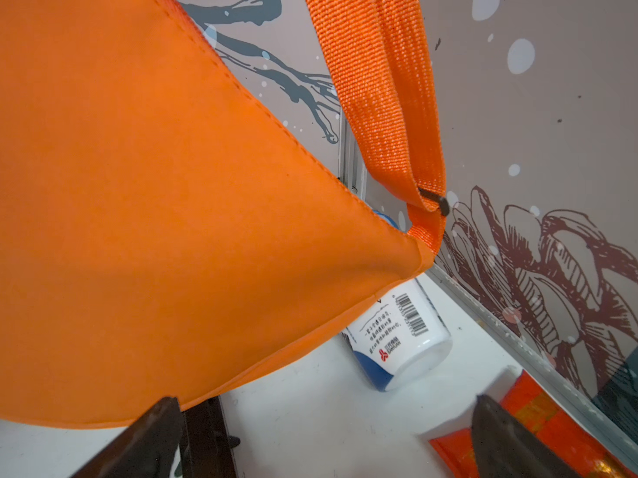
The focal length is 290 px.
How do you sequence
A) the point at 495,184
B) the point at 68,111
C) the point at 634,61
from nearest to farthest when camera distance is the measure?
the point at 68,111 → the point at 634,61 → the point at 495,184

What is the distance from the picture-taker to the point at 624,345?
0.706 ft

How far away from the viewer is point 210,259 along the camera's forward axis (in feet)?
0.379

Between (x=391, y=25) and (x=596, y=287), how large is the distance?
0.796 ft

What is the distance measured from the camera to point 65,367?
119 mm

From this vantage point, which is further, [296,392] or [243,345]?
[296,392]

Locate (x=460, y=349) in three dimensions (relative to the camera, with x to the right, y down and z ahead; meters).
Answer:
(0.120, 0.087, 0.243)

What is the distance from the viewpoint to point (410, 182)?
146mm

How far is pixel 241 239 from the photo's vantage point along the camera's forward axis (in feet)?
0.380

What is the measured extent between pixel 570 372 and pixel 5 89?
395 millimetres

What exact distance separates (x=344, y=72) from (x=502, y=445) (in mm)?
132

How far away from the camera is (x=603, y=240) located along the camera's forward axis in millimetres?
210

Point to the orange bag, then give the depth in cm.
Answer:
[89,211], 9.7 cm

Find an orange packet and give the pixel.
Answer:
(542, 438)

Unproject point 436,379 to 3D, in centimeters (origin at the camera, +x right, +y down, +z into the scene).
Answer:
(9.1, 10.1, 22.3)

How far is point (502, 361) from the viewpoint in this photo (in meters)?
0.234

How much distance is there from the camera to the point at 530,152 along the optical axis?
0.241 m

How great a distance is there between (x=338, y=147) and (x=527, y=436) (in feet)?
1.658

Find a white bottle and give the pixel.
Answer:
[398,339]

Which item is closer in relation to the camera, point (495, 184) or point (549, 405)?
point (549, 405)
